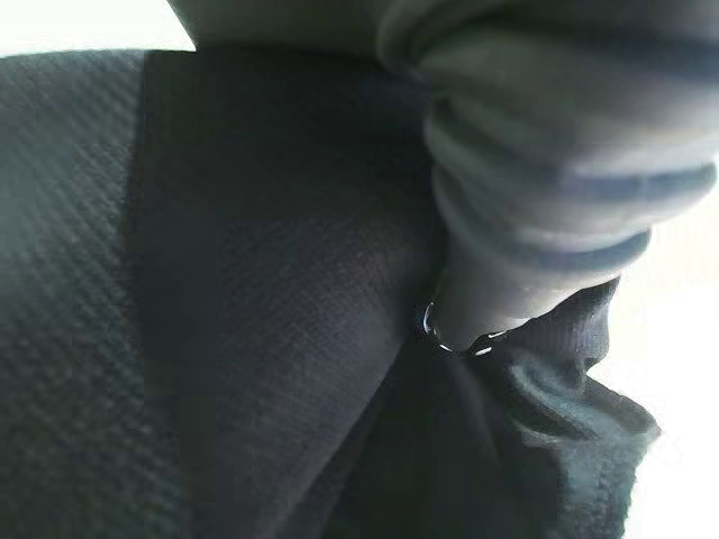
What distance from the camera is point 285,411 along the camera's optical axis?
0.064m

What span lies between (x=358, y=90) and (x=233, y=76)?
0.92 inches

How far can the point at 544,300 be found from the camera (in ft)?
0.257

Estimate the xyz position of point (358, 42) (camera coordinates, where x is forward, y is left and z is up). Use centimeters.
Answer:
(6.4, 0.2, 4.5)

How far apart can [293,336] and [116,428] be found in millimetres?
28

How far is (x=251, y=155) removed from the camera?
62mm

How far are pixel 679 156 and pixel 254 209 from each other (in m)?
0.069

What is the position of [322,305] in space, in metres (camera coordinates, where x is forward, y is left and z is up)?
(0.067, 0.009, -0.003)

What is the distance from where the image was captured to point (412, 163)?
0.075 m

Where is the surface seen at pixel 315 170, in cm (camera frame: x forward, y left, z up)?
(6.6, 1.0, 2.2)

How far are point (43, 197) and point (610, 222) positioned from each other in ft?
0.294

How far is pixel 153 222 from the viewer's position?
5.4 cm

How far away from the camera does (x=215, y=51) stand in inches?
2.50

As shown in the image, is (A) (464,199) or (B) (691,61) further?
(A) (464,199)

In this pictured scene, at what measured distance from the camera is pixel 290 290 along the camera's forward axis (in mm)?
64

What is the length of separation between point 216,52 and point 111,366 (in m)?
0.056

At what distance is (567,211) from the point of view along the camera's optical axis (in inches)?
2.43

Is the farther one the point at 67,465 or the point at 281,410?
the point at 281,410

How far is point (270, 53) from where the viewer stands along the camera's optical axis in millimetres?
65
